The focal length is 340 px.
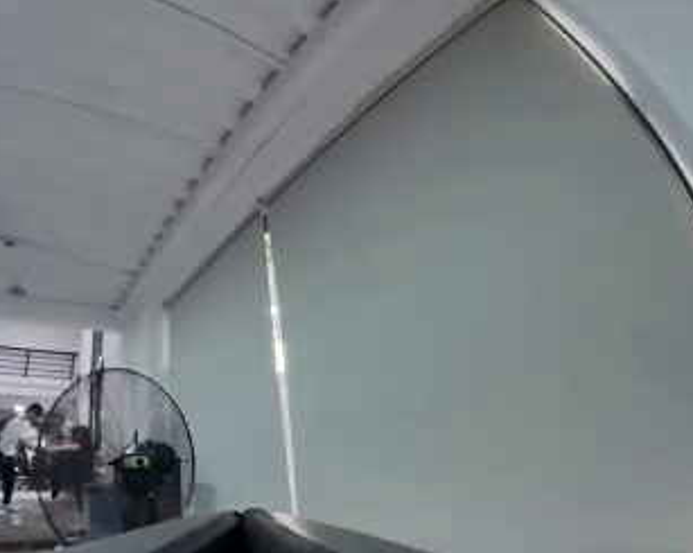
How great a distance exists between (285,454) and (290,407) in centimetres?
28.3

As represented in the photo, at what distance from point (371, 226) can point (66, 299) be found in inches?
163.33

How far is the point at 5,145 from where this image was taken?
1640 millimetres

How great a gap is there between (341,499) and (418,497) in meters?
0.419

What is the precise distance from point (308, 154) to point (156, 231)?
179.4cm

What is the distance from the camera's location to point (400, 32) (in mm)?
1697

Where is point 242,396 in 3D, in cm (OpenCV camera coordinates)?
(-69.1, 82.4, 218.7)

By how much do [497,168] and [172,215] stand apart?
104.13 inches

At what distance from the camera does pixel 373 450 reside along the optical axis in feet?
4.669

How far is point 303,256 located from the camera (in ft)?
6.808

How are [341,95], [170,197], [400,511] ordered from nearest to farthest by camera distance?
[400,511], [341,95], [170,197]

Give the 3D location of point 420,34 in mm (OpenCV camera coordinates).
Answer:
(442, -1242, 1695)

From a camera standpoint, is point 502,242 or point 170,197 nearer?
point 502,242

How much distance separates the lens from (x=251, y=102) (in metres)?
2.200

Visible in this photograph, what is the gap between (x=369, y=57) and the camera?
179.7cm

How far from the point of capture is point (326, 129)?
2110mm

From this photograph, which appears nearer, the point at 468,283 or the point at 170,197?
the point at 468,283

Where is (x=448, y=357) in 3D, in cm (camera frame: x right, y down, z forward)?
(40.0, 30.2, 133.7)

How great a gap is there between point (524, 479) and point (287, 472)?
4.106 feet

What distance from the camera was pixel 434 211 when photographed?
154.0cm

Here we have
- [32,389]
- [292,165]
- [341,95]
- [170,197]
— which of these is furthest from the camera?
[32,389]

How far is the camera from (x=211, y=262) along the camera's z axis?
116.25 inches

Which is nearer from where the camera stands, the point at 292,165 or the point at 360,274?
the point at 360,274
